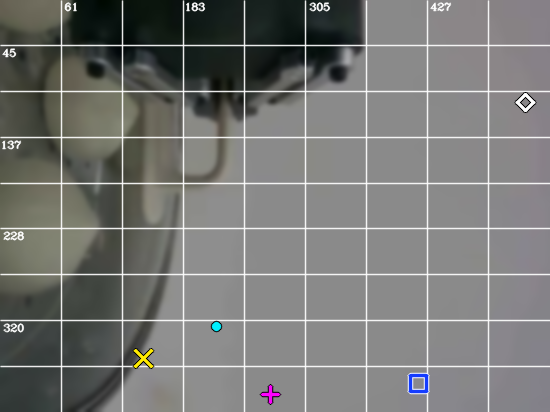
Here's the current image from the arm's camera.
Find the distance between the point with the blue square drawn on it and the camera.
~50.3 cm

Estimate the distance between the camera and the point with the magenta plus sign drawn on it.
~51.0 cm

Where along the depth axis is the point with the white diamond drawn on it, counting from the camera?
~50.0 cm

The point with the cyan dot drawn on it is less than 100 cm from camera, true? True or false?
True

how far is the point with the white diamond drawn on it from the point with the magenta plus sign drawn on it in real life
~51.3 cm

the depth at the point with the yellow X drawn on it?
~50.4 cm

